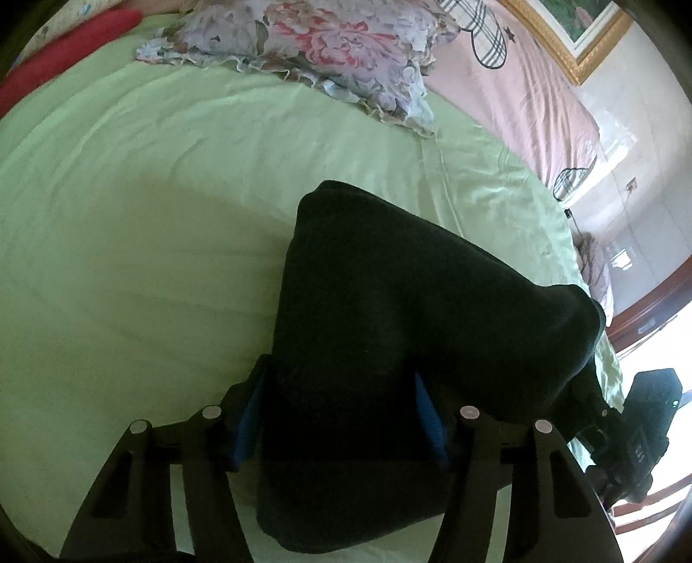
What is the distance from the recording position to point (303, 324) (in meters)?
0.11

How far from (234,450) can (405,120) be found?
424 millimetres

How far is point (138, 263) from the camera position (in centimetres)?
10.7

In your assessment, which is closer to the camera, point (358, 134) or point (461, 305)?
point (461, 305)

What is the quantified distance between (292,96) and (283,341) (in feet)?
0.91

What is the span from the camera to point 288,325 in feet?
0.37

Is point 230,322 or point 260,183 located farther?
point 260,183

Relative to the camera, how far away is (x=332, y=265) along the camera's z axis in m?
0.12

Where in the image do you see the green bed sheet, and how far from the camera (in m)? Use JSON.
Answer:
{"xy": [130, 217], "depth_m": 0.112}

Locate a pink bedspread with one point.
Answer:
[519,87]

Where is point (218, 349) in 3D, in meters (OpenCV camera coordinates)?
(-0.056, 0.026, 0.112)

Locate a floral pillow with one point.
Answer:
[329,48]

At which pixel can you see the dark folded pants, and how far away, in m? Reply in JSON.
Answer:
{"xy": [389, 325], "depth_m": 0.112}

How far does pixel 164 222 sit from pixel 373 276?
118 millimetres

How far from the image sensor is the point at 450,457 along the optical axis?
6.2 centimetres

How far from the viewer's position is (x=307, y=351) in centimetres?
10.4

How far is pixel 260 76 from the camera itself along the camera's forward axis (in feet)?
0.77

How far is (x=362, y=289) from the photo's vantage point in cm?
11.4

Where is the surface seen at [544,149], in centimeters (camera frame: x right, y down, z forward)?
(54.9, -38.2, 47.8)

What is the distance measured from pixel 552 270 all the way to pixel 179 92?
56.2 centimetres
